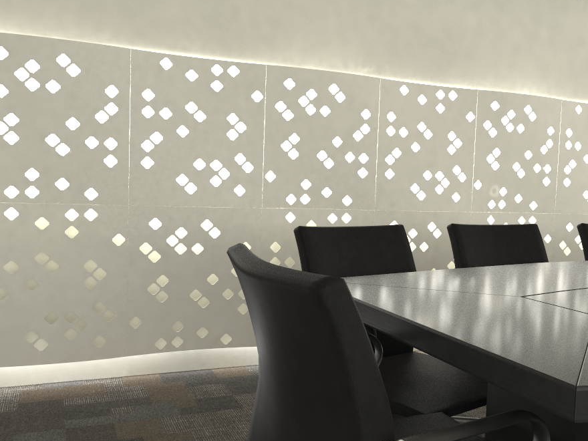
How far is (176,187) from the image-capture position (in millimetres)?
2570

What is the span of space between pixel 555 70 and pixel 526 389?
317 centimetres

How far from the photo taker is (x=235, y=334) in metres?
2.74

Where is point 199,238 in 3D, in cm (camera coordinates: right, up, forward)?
(-42, -8, 262)

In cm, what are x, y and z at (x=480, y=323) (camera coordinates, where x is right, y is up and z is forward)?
(30, -16, 94)

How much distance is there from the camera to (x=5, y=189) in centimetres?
234

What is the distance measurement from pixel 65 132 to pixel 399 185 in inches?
62.4

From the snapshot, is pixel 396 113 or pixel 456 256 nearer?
pixel 456 256

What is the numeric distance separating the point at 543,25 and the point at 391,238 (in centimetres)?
224

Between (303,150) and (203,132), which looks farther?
(303,150)

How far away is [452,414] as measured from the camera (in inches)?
51.2

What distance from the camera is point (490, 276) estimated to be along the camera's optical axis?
147 centimetres

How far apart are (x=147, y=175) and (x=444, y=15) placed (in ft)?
5.80

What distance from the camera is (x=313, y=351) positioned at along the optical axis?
2.57 feet

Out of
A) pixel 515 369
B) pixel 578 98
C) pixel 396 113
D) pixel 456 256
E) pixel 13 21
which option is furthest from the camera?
pixel 578 98

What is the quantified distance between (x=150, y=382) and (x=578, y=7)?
3122 millimetres

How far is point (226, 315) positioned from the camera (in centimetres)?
272

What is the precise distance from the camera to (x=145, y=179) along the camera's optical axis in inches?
99.4

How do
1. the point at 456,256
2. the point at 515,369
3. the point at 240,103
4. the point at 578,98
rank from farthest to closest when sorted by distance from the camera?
the point at 578,98 > the point at 240,103 > the point at 456,256 > the point at 515,369

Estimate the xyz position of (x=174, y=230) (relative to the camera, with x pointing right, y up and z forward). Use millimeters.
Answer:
(-521, -45, 2579)

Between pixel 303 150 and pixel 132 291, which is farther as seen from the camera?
pixel 303 150

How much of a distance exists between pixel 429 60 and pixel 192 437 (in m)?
2.19

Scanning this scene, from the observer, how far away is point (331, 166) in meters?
2.87
